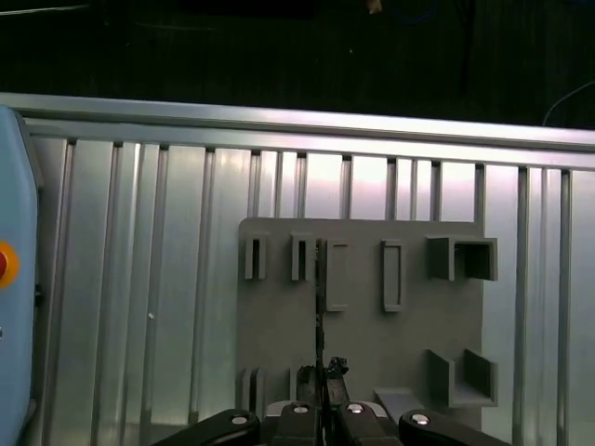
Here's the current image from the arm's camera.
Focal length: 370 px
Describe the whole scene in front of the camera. A flat grey plate with several raised slots and brackets lies on a silvery, grooved metal surface. Black gripper parts reach in from the bottom, and part of a blue device shows at the left edge. The area beyond the surface is dark.
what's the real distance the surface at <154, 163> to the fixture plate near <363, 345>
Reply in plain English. Looks like 23.4 cm.
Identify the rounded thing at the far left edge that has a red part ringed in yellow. It looks like part of a blue control unit with an emergency stop button.
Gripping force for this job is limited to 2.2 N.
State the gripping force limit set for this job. 2.2 N
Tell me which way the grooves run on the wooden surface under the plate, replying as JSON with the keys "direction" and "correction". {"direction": "roughly up and down in the image", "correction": "the surface looks like metal, not wood"}
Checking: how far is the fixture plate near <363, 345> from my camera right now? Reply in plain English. Roughly 30.7 cm.
